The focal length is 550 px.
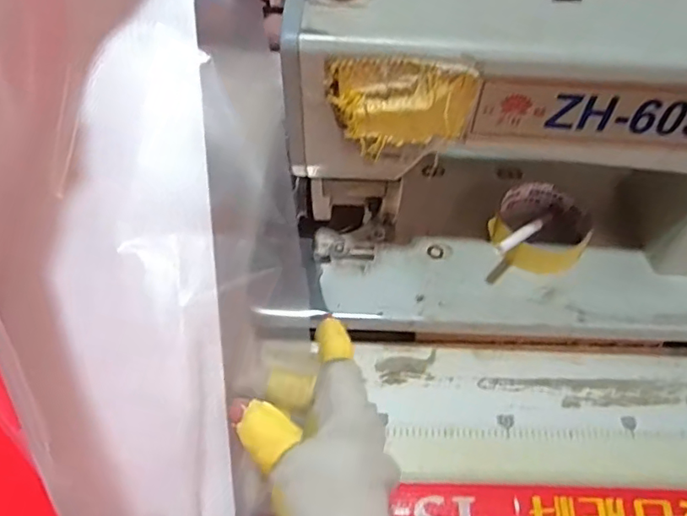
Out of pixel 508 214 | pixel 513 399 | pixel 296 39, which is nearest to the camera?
pixel 296 39

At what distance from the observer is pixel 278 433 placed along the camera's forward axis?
293mm

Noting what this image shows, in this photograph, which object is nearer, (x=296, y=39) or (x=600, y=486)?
(x=296, y=39)

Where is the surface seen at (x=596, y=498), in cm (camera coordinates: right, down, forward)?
(18.7, 17.8, 40.1)

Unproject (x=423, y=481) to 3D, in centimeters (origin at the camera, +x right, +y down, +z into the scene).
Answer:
(6.0, 16.7, 40.8)

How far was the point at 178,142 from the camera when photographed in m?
0.302

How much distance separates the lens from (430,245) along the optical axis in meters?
0.479

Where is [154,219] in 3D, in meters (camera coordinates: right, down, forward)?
(-0.101, -0.020, 0.294)

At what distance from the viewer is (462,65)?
319 millimetres

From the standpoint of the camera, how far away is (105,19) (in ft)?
0.989

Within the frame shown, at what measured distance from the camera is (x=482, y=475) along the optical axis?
0.411 meters

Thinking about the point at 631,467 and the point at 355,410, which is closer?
the point at 355,410

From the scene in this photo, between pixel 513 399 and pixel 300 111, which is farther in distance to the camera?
pixel 513 399

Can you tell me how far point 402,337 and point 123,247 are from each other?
0.880 feet

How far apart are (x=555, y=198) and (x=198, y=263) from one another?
33.5 centimetres

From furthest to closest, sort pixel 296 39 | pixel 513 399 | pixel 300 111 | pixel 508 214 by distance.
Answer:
pixel 508 214
pixel 513 399
pixel 300 111
pixel 296 39

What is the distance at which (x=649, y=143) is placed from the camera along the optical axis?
358 millimetres

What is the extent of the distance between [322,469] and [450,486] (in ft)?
0.542

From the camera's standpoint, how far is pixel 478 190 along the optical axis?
20.62 inches

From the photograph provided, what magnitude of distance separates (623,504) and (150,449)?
1.099 feet

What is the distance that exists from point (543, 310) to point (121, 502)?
0.330 meters

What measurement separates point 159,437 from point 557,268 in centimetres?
33.3

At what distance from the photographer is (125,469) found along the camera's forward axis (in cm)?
31.1
